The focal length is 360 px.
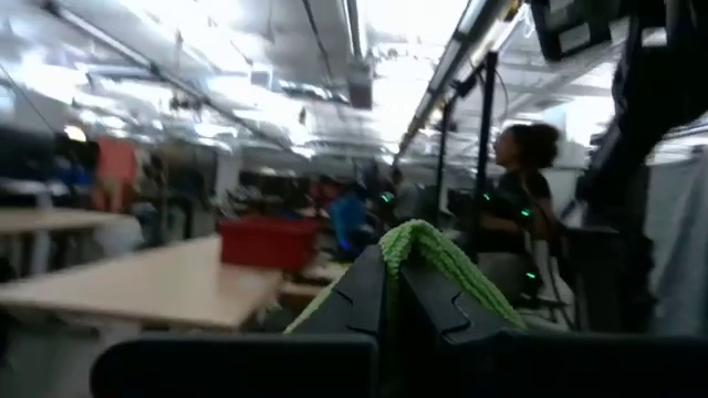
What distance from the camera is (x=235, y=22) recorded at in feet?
13.694

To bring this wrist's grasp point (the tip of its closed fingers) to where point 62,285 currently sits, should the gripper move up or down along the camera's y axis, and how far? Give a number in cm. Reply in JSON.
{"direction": "down", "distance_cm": 25.9}

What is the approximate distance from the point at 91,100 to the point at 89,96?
4.3cm

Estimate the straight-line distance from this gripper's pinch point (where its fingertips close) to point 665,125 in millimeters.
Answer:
345

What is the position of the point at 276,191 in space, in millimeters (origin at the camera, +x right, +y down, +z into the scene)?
(-1192, -154, 5331)

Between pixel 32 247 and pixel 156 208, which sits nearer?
pixel 32 247

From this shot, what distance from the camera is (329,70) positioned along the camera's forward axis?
5.021 m

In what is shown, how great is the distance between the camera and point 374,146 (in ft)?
17.539

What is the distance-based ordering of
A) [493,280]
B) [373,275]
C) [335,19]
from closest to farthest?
[373,275], [493,280], [335,19]

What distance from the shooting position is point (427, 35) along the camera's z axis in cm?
400.7

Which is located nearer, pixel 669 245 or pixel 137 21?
pixel 669 245

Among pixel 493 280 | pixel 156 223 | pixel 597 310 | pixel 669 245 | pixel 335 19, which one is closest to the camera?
pixel 597 310

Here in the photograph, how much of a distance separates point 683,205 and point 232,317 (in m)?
3.114

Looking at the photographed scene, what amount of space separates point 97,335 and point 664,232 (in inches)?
175.35

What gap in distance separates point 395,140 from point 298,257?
389.1cm

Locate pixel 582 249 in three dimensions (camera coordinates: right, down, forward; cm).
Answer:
(28.8, 6.0, 45.3)

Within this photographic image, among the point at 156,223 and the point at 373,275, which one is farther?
the point at 156,223

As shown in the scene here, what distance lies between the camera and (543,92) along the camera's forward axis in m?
4.490

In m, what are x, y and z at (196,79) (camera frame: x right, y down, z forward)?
(-2.212, -1.704, 4.927)

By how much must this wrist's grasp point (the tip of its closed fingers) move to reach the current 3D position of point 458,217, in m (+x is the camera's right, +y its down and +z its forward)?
(0.475, 0.053, 1.590)

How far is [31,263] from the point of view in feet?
9.772

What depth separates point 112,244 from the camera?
13.251ft

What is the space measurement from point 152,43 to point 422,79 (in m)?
3.441

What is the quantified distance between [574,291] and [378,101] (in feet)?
16.394

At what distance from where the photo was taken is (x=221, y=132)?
5.344 m

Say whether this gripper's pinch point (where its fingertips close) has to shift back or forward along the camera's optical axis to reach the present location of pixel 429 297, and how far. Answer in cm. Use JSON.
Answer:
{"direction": "back", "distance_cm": 3.8}

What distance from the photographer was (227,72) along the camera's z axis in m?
5.128
